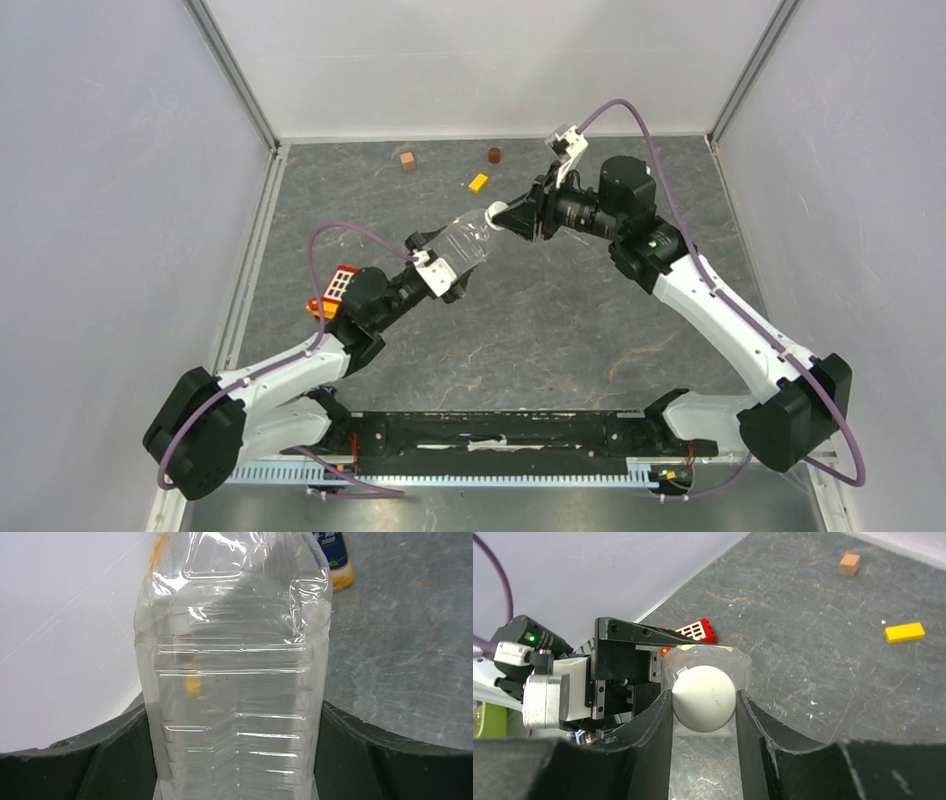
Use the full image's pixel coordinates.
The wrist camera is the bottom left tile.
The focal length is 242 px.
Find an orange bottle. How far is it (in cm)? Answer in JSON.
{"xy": [338, 560], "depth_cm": 42.7}
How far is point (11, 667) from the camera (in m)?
0.45
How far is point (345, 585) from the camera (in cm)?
46.3
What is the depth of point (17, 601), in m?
0.43
